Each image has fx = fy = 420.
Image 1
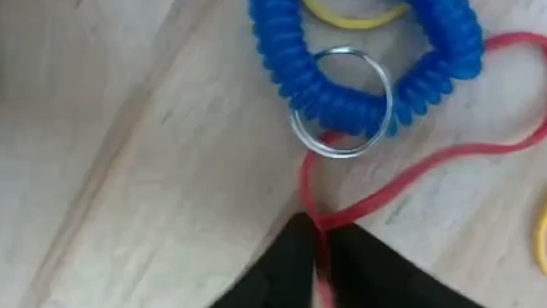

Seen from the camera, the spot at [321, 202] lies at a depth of 11 cm.
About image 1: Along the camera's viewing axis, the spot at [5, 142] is 10 cm out.
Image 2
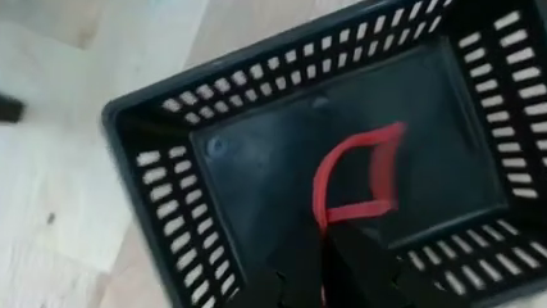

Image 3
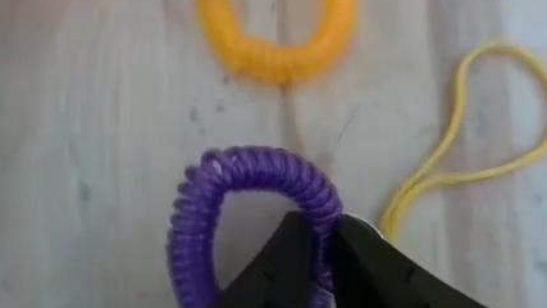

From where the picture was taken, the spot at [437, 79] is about 14 cm away.
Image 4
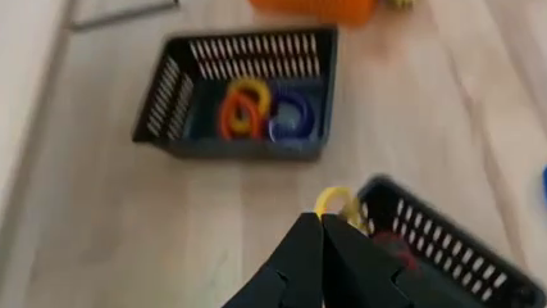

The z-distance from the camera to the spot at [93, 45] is 49 cm.
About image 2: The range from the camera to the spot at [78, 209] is 21 cm.
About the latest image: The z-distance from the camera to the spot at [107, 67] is 47 cm.
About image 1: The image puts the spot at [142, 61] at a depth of 10 cm.
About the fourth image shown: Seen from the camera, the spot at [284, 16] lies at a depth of 44 cm.
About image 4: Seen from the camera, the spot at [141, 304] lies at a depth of 32 cm.
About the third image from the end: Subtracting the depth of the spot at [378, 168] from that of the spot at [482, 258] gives -3 cm.
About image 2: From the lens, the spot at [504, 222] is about 18 cm away.
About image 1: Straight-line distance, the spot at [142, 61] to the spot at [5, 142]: 4 cm.
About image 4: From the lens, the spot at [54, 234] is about 37 cm away.
